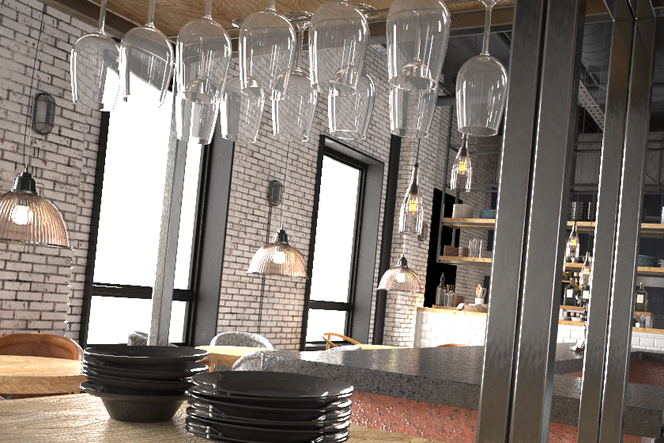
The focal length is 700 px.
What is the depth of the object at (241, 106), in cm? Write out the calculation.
Endpoints: (238, 76), (238, 143)
True size: about 15.3 cm
Size in pixels = 143 - 76 = 67 px
Distance = focal length * true size / size in pixels = 700 * 15.3 / 67 = 159.9 cm
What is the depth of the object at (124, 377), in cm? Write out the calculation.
Endpoints: (82, 372), (192, 379)
True size: about 23.6 cm
Size in pixels = sqrt((192 - 82)^2 + (379 - 372)^2) = 110 px
Distance = focal length * true size / size in pixels = 700 * 23.6 / 110 = 150.2 cm
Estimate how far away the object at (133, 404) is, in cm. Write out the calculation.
Endpoints: (80, 387), (187, 399)
True size: about 23.1 cm
Size in pixels = sqrt((187 - 80)^2 + (399 - 387)^2) = 108 px
Distance = focal length * true size / size in pixels = 700 * 23.1 / 108 = 149.7 cm
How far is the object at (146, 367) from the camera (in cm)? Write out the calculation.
Endpoints: (82, 363), (208, 368)
True size: about 27.1 cm
Size in pixels = sqrt((208 - 82)^2 + (368 - 363)^2) = 126 px
Distance = focal length * true size / size in pixels = 700 * 27.1 / 126 = 150.6 cm
